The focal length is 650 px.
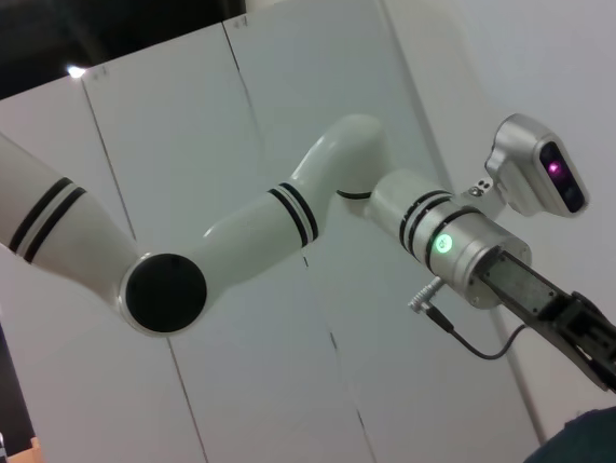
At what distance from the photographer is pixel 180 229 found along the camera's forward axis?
5.796 feet

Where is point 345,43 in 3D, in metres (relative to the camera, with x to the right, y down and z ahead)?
(0.105, -0.521, 1.813)

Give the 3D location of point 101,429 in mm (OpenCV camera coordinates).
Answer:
(-506, 486, 1628)

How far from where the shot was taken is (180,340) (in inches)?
67.44

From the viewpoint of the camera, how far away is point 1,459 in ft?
17.620

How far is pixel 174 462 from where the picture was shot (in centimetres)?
163.3

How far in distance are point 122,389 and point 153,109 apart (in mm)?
742

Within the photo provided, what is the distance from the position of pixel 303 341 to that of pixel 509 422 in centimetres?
58.5

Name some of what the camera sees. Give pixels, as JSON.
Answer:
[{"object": "bag", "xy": [594, 454]}]

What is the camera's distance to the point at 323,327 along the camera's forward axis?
174.2cm

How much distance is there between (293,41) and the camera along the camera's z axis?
1.808 metres

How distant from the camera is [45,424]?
5.310ft

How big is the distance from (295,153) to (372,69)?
320mm

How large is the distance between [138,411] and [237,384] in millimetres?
252

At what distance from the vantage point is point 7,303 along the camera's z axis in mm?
1670
